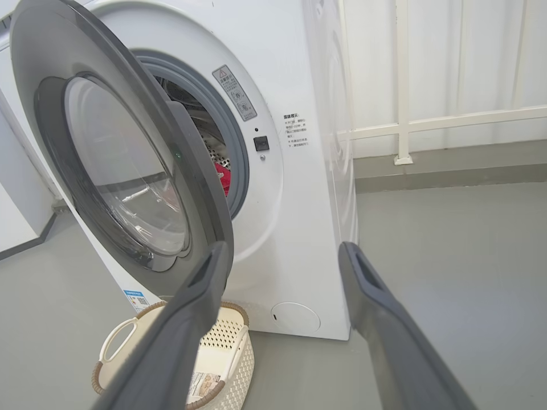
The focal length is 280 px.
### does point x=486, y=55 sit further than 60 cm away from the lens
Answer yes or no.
Yes.

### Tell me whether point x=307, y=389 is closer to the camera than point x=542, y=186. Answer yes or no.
Yes.

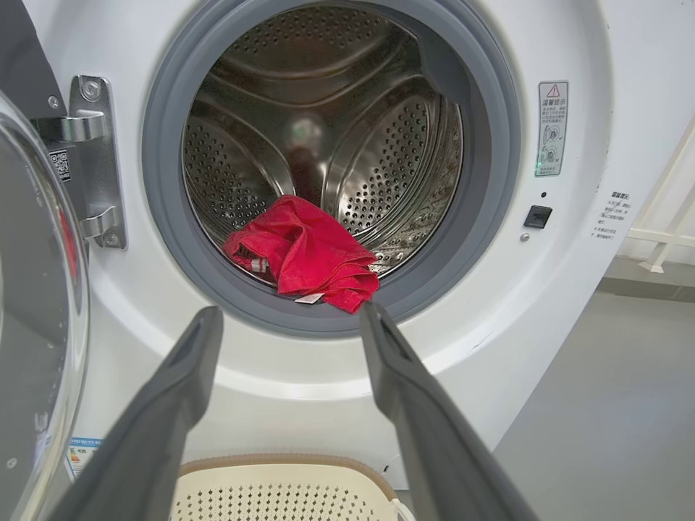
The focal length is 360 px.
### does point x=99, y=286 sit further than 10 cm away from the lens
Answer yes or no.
Yes.

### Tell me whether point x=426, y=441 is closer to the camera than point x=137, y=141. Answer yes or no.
Yes.

